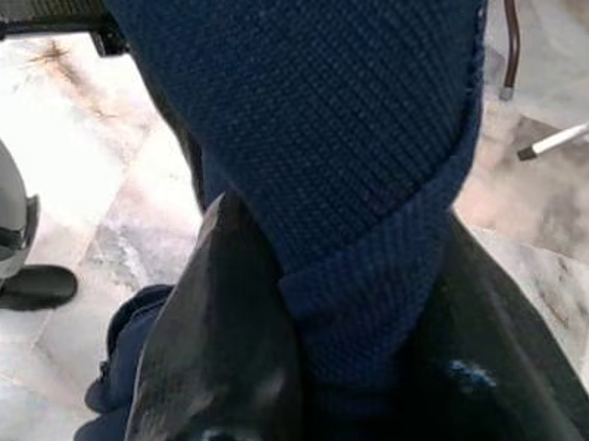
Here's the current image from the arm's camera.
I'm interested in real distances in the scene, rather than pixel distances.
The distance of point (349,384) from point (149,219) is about 907 mm.
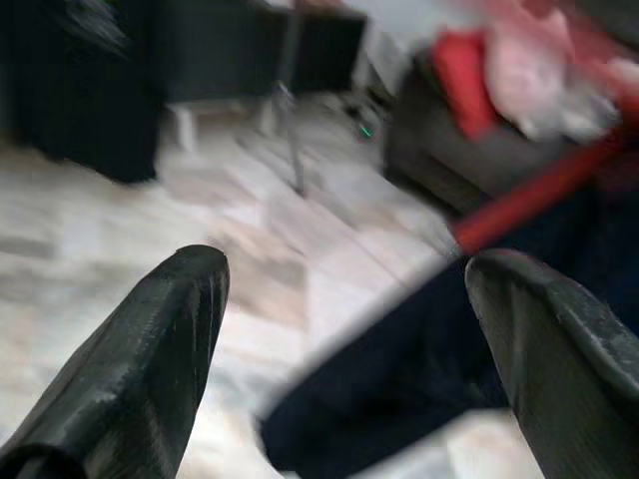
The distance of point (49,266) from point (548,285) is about 1081 mm.
